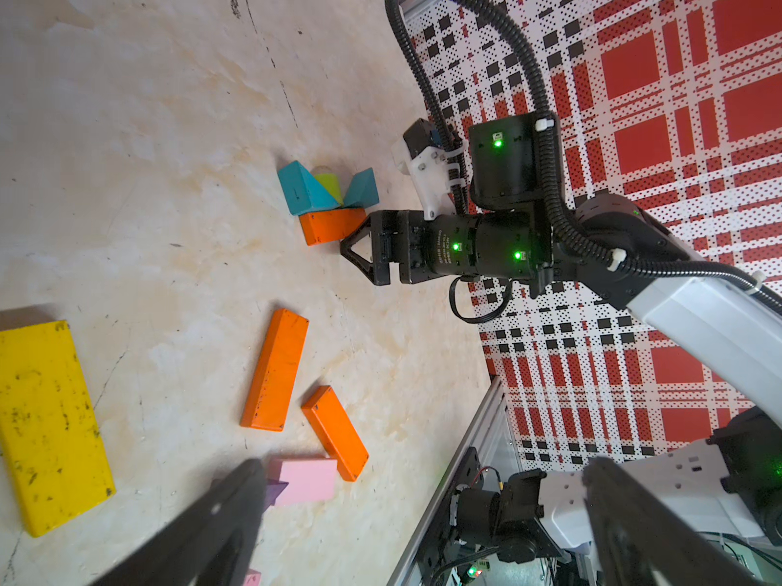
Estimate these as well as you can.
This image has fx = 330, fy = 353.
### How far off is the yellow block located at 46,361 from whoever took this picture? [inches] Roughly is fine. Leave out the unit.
6

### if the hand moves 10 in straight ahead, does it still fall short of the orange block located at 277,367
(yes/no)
no

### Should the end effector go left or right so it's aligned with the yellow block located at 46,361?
left

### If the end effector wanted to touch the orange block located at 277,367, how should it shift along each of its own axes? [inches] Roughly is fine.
left by 5, down by 3 and forward by 6

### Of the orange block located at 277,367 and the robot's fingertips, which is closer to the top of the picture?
the orange block located at 277,367

